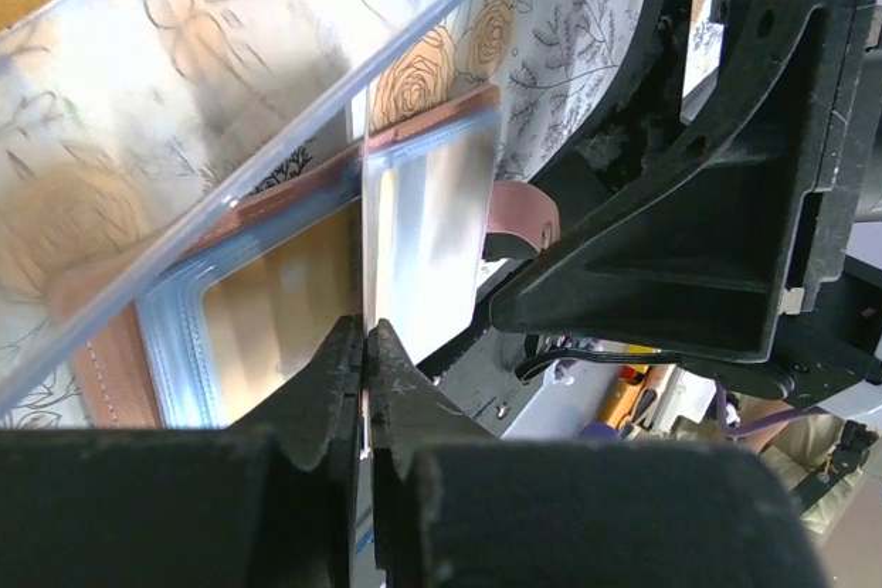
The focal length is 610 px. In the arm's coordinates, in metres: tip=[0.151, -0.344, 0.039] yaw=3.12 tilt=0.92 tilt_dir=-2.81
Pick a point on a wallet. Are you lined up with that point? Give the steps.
Wallet: pixel (220, 332)
Going straight down, the gripper lands at: (284, 288)
Offset right in the picture ≈ -0.022 m
Offset up in the picture ≈ 0.000 m
Picture right, in the arm's axes = (cos(yaw), sin(yaw)) = (cos(3.12), sin(3.12)) = (-1.000, 0.022)
Picture up, in the arm's axes = (-sin(yaw), cos(yaw)) = (-0.022, -1.000)
Move = offset right × picture right + offset up × picture up = -0.022 × (-1.000, 0.022) + 0.000 × (-0.022, -1.000) = (0.022, 0.000) m
New position = tip + move = (0.151, -0.344) + (0.022, 0.000) = (0.173, -0.344) m
Length of the move = √(0.022² + 0.000²) = 0.022 m
Lined up (within 0.02 m)? 0.022 ≥ 0.02, so no
